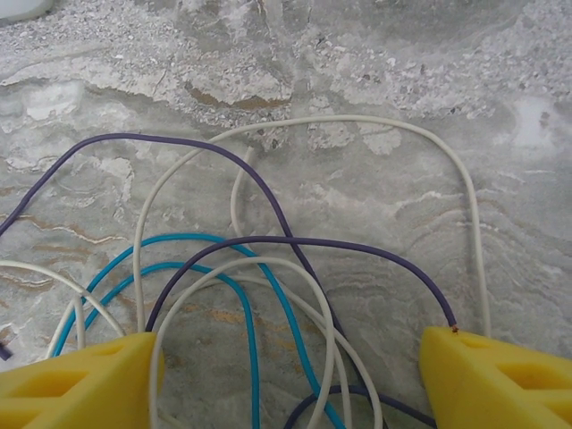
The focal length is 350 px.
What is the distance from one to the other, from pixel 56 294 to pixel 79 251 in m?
0.02

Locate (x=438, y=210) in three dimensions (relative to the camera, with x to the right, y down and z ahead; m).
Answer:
(0.046, -0.001, 0.105)

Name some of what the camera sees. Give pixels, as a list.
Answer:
- purple cable (357, 248)

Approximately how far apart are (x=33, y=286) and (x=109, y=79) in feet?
0.26

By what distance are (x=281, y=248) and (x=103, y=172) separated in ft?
0.23

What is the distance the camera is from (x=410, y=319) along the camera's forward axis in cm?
9.9

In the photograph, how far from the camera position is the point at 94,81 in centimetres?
13.5

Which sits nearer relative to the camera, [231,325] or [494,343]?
[494,343]

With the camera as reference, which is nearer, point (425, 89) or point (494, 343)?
point (494, 343)

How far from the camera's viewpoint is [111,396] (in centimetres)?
7.0

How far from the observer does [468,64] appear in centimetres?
11.5

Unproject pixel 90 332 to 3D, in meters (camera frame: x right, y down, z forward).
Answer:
(-0.063, 0.038, 0.111)

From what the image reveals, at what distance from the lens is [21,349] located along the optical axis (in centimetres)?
11.3

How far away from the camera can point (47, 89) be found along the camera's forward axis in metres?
0.14

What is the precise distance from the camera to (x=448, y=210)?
4.11 inches

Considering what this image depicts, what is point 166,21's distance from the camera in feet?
0.45

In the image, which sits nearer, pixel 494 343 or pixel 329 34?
pixel 494 343

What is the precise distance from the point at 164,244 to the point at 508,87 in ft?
0.40
